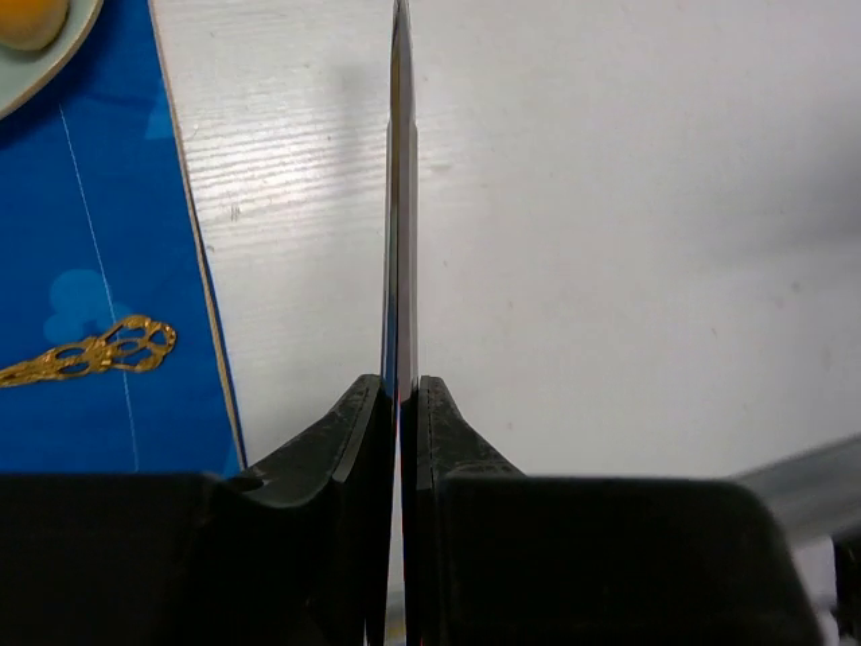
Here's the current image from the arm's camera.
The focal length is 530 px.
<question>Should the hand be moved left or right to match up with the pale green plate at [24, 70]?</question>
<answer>That's left.</answer>
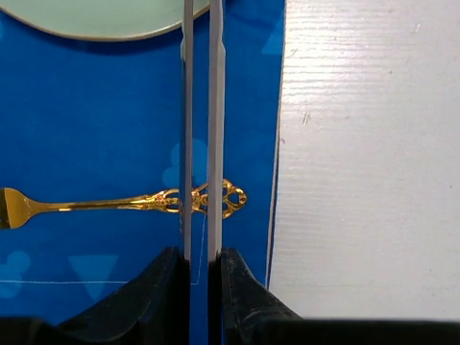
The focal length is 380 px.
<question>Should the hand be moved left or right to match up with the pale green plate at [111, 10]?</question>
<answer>That's left.</answer>
